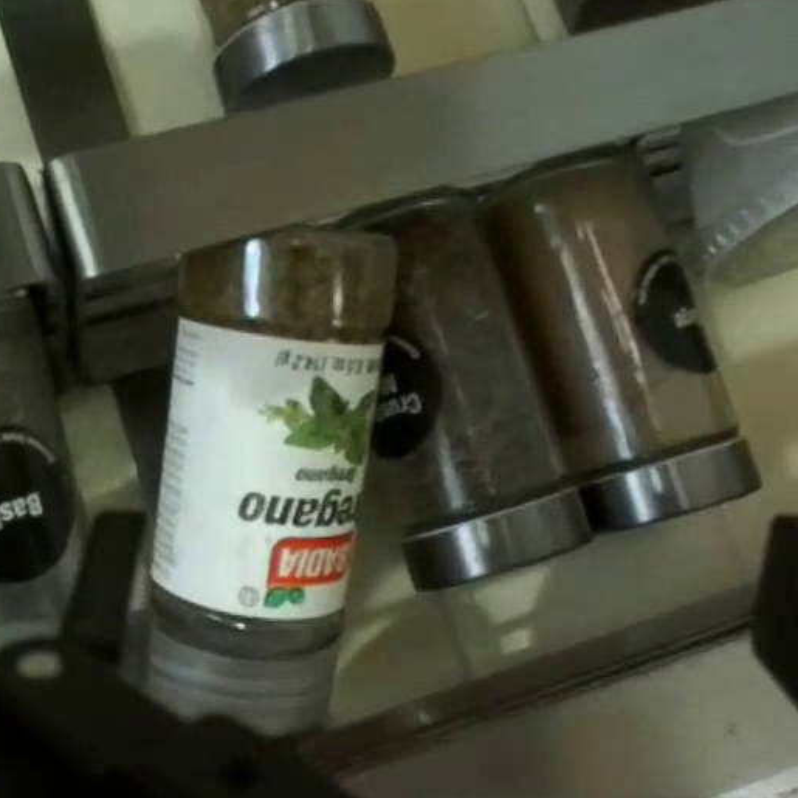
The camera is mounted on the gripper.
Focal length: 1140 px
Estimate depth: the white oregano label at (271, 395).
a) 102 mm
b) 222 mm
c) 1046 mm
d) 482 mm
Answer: b
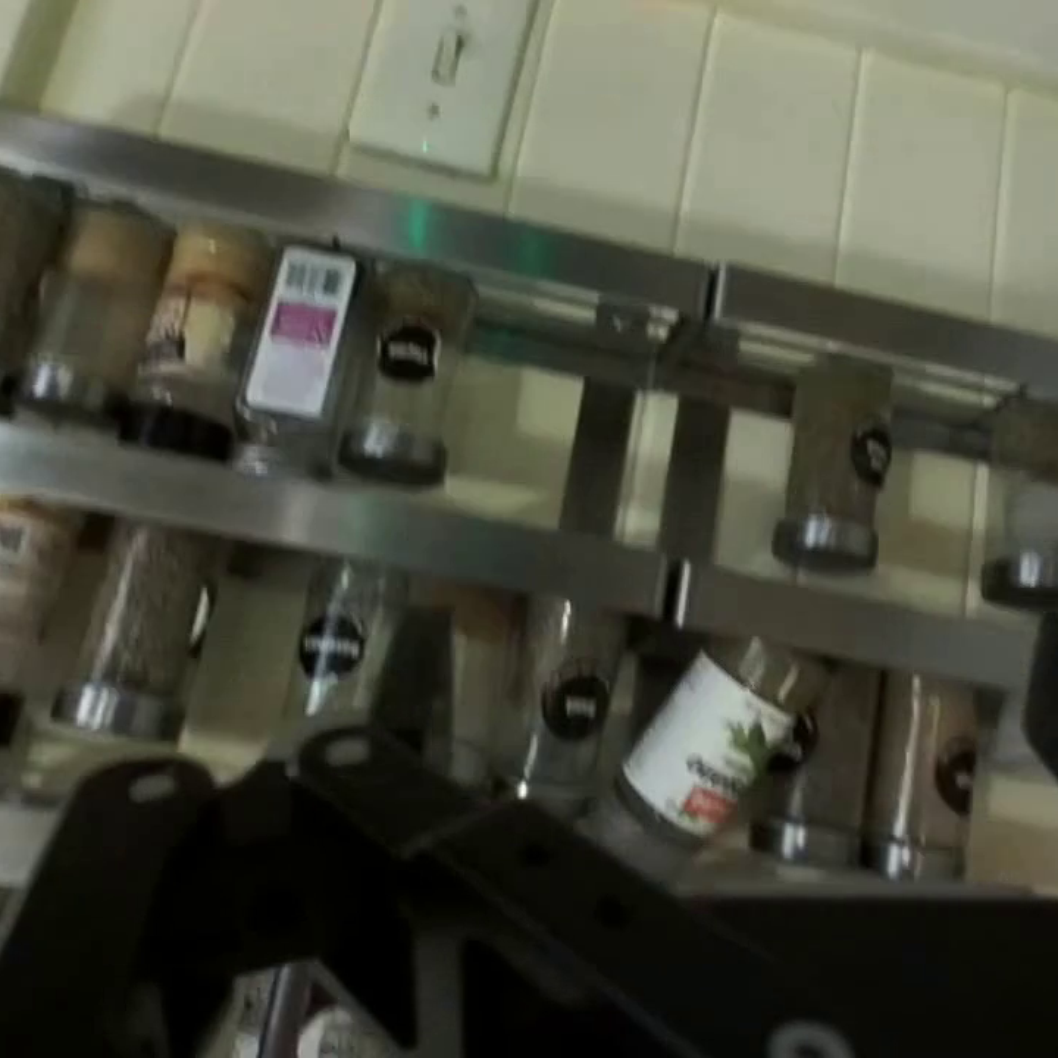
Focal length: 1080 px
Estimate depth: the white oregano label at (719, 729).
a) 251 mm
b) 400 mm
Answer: b
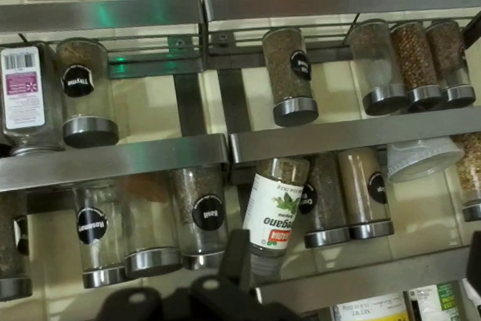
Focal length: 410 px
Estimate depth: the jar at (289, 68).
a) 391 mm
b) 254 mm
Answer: a
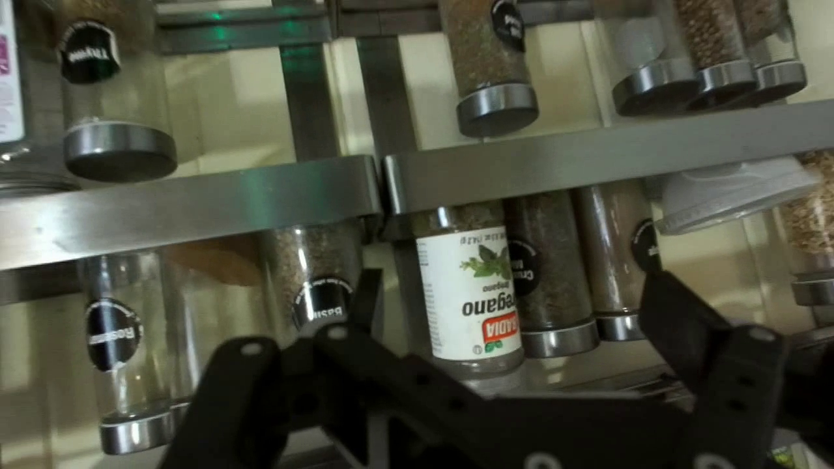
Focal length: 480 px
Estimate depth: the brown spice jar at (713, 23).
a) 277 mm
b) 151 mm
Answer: a
